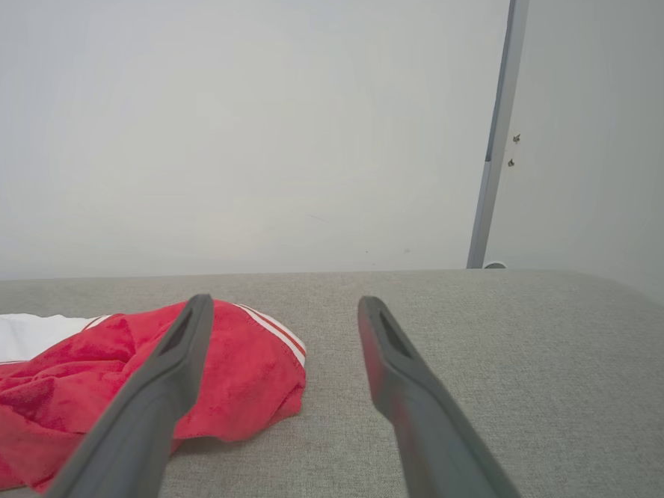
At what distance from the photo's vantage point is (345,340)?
314 mm

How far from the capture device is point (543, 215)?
667mm

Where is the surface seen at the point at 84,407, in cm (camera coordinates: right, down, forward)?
(-12.4, 8.0, 16.6)

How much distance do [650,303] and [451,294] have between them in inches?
7.51

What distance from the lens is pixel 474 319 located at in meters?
0.355

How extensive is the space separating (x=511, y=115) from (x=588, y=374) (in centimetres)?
43.4

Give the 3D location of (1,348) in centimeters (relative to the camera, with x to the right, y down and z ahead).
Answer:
(-27.3, 8.2, 26.5)

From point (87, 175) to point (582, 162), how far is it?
2.587ft

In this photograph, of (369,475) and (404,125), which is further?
(404,125)

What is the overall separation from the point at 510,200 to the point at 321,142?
329 mm

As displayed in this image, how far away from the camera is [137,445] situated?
6.0cm

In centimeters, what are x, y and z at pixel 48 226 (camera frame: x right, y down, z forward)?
(-48.7, -4.2, 58.0)

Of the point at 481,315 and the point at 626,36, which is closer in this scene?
the point at 481,315

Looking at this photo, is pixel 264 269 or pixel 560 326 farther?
pixel 264 269

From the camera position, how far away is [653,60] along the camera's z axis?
0.585 meters

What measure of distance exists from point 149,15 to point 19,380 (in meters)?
0.494

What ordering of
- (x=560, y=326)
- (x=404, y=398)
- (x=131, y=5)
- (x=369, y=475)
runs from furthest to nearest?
(x=131, y=5)
(x=560, y=326)
(x=369, y=475)
(x=404, y=398)

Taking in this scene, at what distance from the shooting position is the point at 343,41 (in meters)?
0.518

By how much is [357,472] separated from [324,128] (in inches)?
18.27

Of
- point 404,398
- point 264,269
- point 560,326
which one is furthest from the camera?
point 264,269

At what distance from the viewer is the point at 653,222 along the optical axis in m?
0.681

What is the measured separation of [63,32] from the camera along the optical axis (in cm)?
48.2

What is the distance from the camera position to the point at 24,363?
0.765 ft
